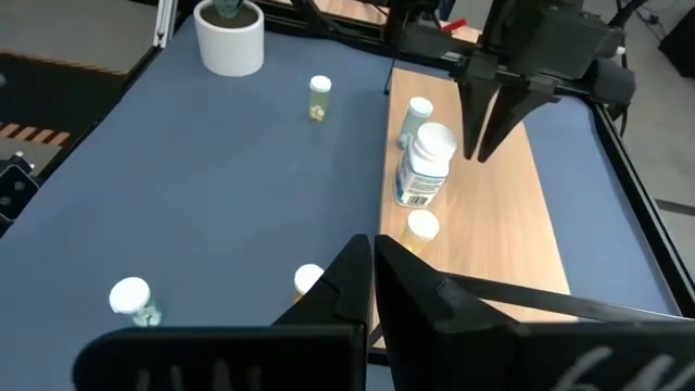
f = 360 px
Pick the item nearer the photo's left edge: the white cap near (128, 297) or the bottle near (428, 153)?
The white cap

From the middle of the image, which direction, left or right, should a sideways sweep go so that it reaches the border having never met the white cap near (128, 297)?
Right

